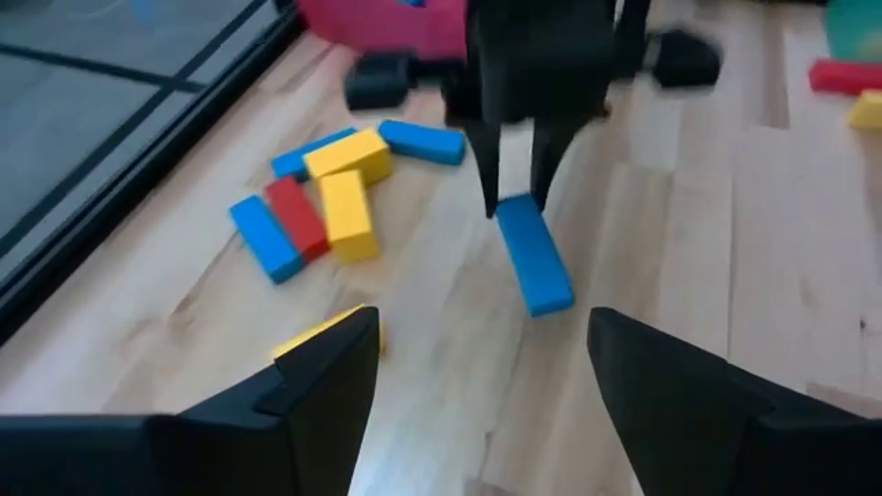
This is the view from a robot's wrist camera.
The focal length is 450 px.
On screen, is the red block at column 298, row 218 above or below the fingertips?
above
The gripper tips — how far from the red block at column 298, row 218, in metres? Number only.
0.25
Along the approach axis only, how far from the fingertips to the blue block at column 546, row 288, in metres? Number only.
0.12
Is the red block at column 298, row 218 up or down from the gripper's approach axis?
down
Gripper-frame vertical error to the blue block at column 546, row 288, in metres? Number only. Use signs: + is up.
-0.04
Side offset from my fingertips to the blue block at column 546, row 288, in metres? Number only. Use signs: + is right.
0.04
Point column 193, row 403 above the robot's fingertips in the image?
no
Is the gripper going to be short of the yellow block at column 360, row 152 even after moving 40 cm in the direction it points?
no
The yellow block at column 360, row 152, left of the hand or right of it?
left
